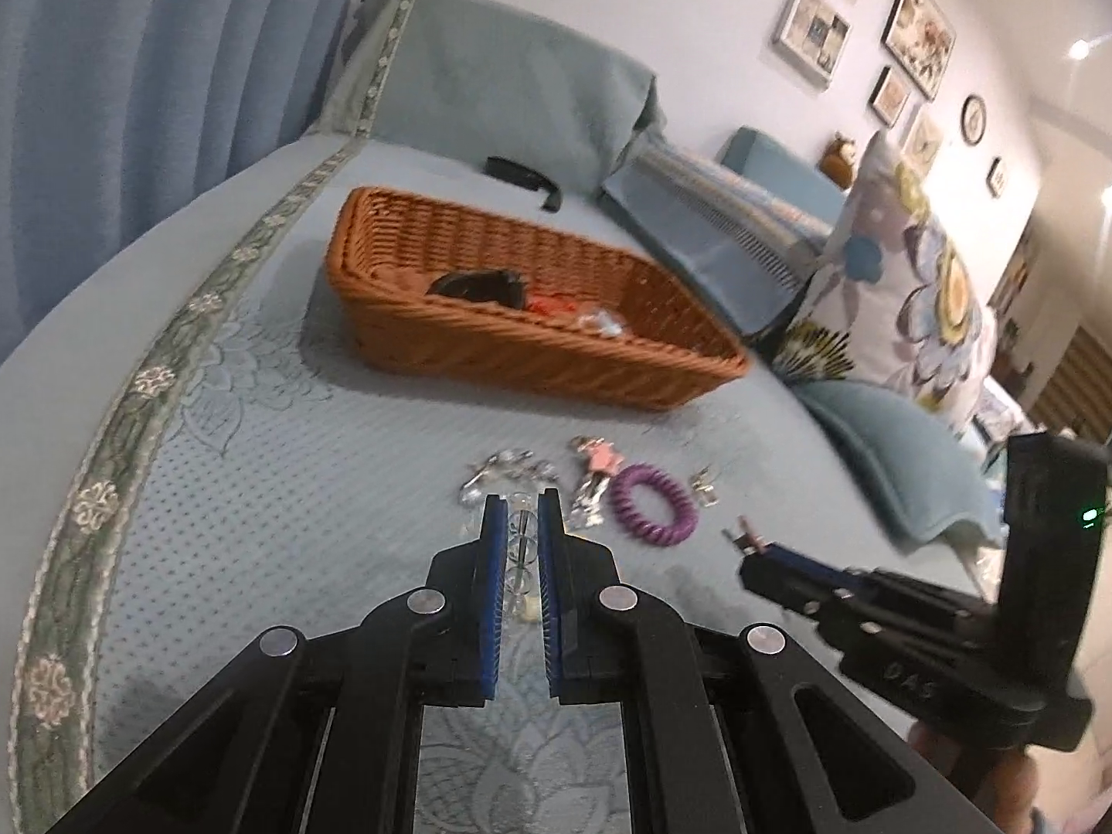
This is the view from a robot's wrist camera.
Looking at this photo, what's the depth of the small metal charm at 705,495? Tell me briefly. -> About 11.1 inches from the camera.
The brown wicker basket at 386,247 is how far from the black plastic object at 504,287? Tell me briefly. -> Around 5.3 inches.
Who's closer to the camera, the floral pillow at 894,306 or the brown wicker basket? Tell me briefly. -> The brown wicker basket is nearer the lens.
